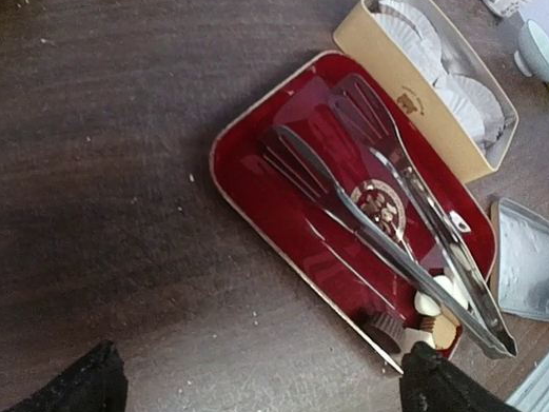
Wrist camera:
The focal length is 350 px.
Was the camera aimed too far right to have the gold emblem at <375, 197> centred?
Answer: no
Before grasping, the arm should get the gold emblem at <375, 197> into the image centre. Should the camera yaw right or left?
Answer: right
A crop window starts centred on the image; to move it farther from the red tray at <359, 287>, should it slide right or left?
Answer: left
